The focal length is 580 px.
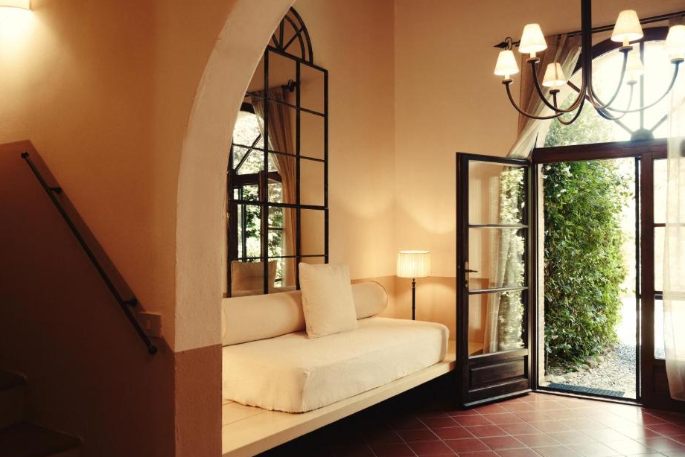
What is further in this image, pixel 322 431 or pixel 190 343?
pixel 322 431

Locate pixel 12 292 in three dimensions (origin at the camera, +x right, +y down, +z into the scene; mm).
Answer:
(-1707, 333, 3005)

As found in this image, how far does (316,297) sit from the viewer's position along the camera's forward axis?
4.25 metres

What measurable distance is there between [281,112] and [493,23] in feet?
7.51

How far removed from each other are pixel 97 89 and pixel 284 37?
255cm

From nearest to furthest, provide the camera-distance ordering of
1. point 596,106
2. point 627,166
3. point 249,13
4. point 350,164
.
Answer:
point 249,13 → point 596,106 → point 350,164 → point 627,166

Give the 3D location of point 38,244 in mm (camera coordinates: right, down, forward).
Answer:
(-1502, 79, 2869)

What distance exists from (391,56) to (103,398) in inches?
183

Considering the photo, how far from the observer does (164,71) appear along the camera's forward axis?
236cm

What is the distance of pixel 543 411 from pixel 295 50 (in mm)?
3595

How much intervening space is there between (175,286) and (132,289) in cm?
28

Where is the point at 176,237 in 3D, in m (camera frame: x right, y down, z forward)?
(-0.65, 0.04, 2.29)

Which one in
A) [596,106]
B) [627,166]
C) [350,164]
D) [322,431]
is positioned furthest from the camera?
[627,166]

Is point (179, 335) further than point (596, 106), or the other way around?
point (596, 106)

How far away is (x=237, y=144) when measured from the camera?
4.37 m

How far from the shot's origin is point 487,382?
4.90 m

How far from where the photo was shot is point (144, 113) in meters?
2.41

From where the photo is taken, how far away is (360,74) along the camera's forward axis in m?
5.69

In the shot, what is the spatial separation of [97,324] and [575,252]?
5707 mm

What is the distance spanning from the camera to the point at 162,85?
2363 mm

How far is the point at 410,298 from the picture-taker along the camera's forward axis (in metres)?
5.98

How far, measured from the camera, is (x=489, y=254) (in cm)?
506

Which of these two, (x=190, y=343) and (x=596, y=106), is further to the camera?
(x=596, y=106)
